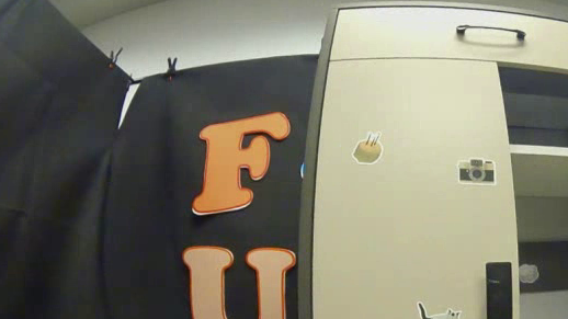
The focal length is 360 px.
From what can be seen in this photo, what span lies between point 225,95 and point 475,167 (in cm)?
82.1

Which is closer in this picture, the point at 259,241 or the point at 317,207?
the point at 317,207

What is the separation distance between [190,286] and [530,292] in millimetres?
789

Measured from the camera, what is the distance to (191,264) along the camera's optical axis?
84.4 cm

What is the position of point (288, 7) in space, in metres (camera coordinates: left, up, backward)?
(0.050, 0.977, -1.836)

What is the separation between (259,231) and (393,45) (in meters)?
0.563

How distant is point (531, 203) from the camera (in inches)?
21.48

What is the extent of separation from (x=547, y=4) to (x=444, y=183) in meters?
2.272

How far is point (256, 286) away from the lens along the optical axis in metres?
0.780

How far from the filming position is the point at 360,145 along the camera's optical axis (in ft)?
1.384

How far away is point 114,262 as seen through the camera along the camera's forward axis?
0.819m

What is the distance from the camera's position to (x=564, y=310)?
438 mm

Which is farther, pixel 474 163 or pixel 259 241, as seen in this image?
pixel 259 241

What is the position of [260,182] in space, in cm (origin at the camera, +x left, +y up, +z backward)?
(6.0, -6.3, -88.5)

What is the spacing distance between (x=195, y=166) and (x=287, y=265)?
402 millimetres

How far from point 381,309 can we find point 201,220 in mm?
638

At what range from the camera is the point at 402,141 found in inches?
15.97

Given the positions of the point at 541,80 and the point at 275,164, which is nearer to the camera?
the point at 541,80

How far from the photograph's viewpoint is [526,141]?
57.0 centimetres

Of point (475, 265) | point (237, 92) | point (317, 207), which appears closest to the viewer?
point (475, 265)

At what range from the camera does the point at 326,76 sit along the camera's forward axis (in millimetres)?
493

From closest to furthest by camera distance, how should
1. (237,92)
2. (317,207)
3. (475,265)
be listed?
(475,265), (317,207), (237,92)

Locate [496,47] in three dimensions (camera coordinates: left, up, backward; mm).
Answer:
(-286, 205, -427)
